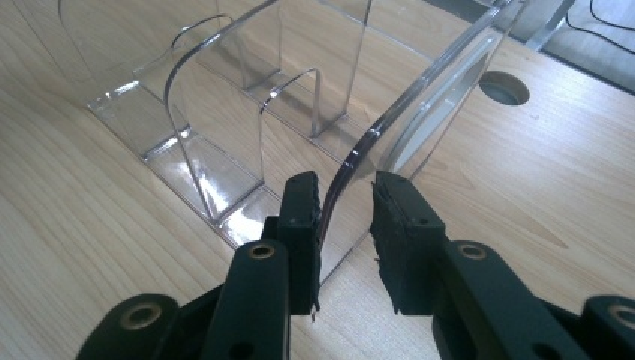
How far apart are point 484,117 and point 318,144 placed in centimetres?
15.7

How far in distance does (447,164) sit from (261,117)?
157 mm

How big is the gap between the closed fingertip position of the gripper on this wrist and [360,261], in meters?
0.11

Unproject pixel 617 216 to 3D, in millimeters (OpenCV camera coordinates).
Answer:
(230, 28, 247)

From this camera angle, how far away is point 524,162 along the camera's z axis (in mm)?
269

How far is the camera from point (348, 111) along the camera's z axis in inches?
11.24

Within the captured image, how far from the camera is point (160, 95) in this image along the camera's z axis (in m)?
0.28

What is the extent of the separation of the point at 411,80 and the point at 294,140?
0.14 metres

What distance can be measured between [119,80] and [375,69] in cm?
23.5

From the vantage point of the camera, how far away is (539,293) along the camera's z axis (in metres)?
0.21

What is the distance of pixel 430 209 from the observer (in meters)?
0.08

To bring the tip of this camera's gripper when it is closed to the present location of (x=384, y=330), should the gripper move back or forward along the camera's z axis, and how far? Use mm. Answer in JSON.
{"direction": "forward", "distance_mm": 78}

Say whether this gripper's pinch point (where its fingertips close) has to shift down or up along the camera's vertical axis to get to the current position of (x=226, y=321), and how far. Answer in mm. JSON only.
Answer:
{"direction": "down", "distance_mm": 16}

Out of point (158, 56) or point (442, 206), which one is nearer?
point (442, 206)

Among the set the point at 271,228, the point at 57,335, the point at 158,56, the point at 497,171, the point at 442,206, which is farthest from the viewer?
the point at 158,56

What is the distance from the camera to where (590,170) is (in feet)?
0.89

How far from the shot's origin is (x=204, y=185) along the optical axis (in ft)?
0.77

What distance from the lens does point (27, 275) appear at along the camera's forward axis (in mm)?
192

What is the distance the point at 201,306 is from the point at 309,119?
0.23 meters

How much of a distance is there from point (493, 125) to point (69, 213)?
338 mm

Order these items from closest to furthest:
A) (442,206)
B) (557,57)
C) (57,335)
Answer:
1. (57,335)
2. (442,206)
3. (557,57)

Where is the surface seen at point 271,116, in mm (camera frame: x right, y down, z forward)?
(-38, -53, 275)

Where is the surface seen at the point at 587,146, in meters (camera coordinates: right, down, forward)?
(0.239, -0.029, 0.285)

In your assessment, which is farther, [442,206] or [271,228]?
[442,206]

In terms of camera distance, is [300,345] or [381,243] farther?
[300,345]

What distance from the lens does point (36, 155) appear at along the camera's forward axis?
0.24 m

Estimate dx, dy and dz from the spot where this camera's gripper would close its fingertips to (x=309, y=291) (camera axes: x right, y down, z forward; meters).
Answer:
(-0.011, 0.021, -0.034)
